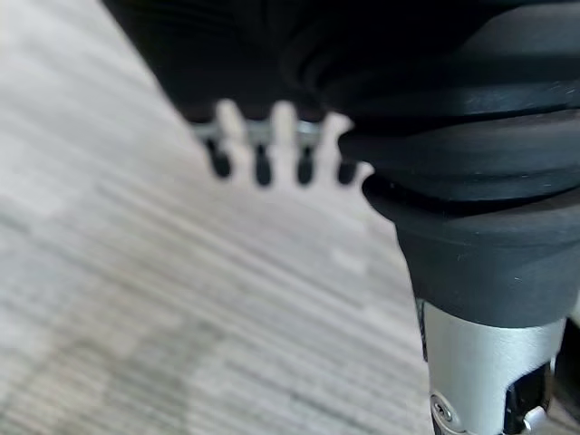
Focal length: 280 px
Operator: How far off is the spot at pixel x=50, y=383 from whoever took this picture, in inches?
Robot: I'd say 10.3 in.
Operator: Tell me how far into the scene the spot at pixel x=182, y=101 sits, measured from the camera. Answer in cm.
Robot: The depth is 11.4 cm.
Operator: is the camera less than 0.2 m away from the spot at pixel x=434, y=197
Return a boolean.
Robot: True
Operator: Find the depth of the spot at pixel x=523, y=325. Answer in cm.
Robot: Somewhere near 8.5 cm.
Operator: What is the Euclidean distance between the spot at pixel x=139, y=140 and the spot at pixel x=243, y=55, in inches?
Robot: That's roughly 12.4 in.
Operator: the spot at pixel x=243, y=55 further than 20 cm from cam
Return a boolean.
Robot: False
